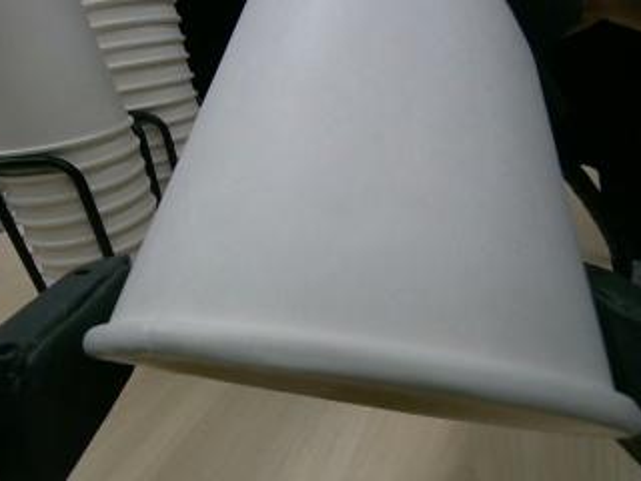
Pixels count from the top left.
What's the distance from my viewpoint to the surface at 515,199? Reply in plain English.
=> The camera sees the surface at 515,199 at a depth of 0.063 metres.
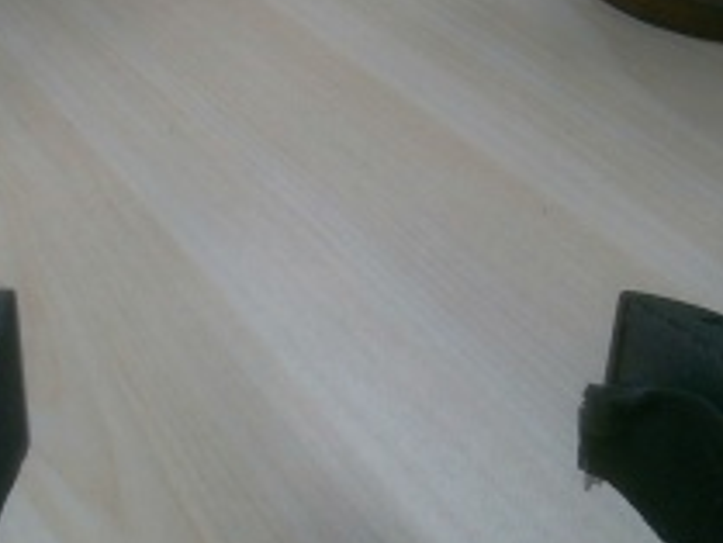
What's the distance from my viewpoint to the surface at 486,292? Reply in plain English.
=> The camera sees the surface at 486,292 at a depth of 0.181 metres.
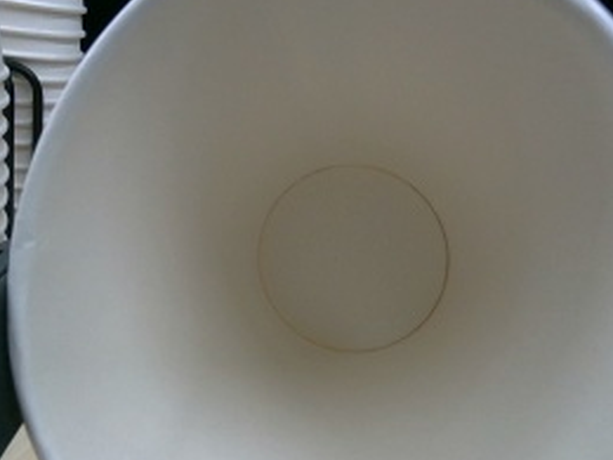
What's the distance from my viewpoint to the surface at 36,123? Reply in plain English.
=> The camera sees the surface at 36,123 at a depth of 0.298 metres.
